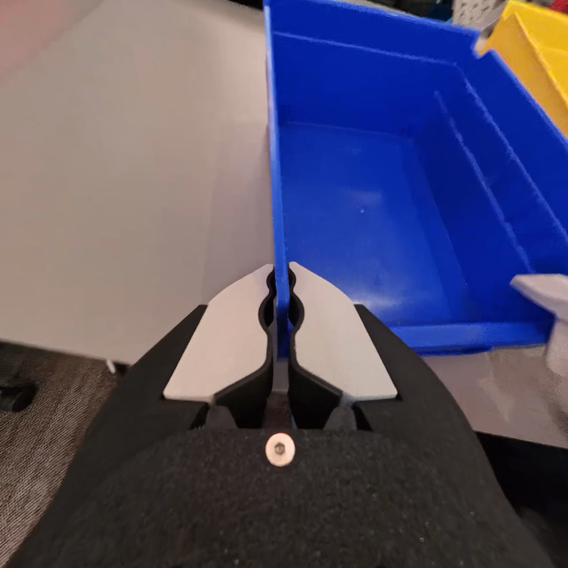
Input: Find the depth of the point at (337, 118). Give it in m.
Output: Approximately 0.289 meters.
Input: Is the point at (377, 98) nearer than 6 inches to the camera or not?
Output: No.
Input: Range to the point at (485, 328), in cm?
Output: Approximately 14.7 centimeters.
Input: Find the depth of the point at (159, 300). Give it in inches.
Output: Approximately 7.2 inches.
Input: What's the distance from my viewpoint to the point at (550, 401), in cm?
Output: Approximately 19.6 centimeters.
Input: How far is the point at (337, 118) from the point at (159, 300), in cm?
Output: Approximately 28.7 centimeters.
